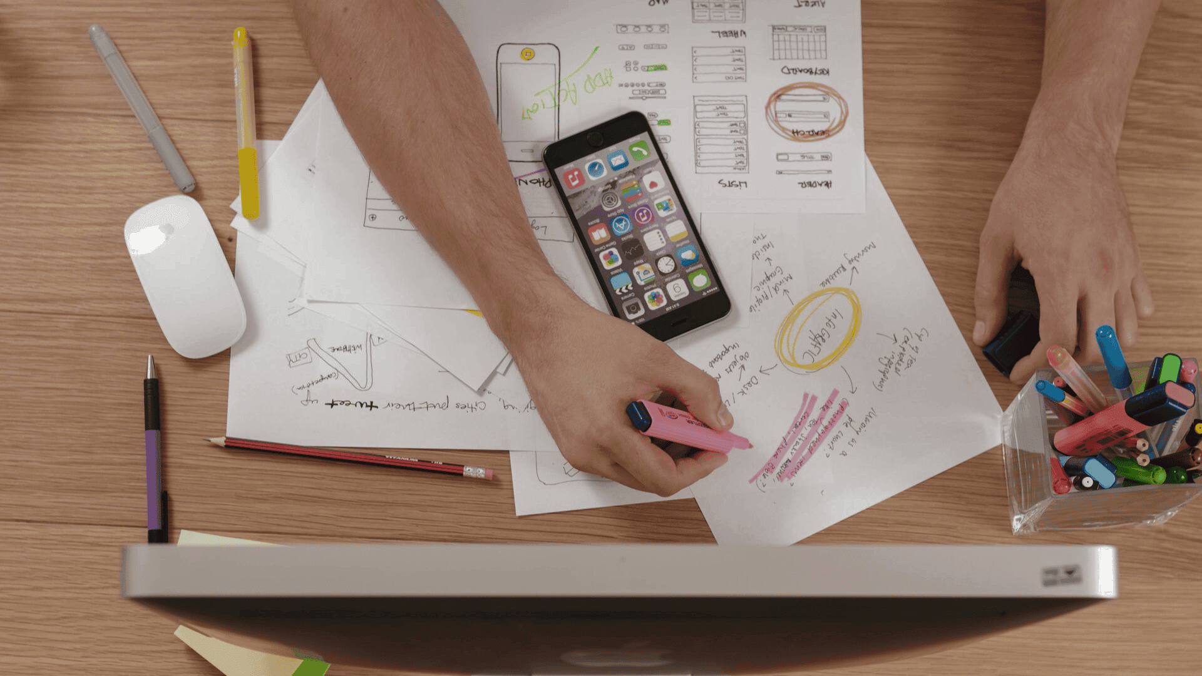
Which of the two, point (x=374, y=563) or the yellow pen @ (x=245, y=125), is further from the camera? The more distant is the yellow pen @ (x=245, y=125).
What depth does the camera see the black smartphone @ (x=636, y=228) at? The black smartphone @ (x=636, y=228) sits about 55.3 centimetres away.
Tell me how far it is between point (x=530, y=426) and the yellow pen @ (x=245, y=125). I'd say 26.7 centimetres.
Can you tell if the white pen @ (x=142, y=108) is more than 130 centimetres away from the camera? no
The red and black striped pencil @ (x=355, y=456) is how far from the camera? About 53.1 centimetres.
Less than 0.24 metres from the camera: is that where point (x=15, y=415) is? no
